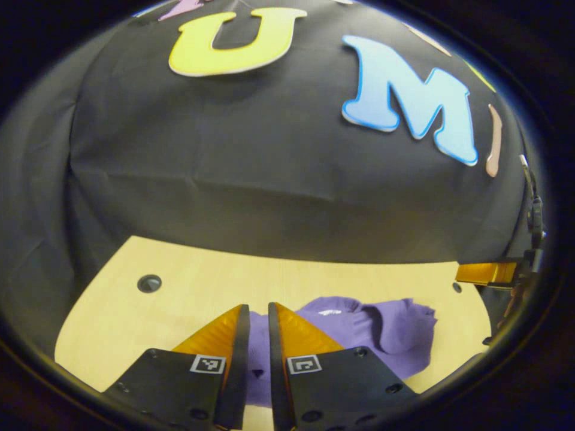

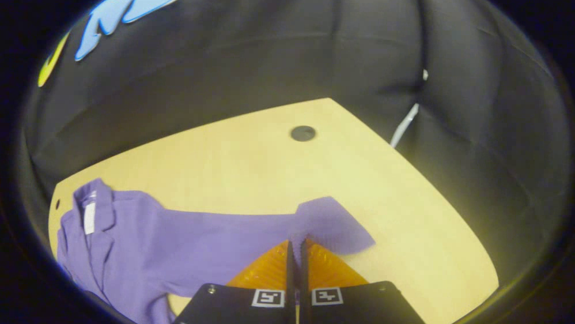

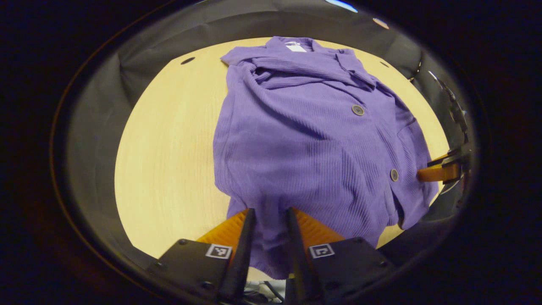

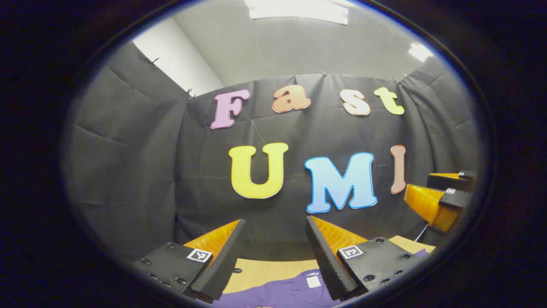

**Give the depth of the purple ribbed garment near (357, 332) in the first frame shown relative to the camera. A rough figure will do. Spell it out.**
twenty-five centimetres

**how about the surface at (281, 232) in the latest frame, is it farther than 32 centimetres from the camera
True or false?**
true

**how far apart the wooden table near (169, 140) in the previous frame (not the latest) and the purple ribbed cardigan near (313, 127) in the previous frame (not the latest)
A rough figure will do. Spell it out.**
twenty-two centimetres

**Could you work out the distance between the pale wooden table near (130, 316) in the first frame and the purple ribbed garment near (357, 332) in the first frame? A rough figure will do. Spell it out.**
forty centimetres

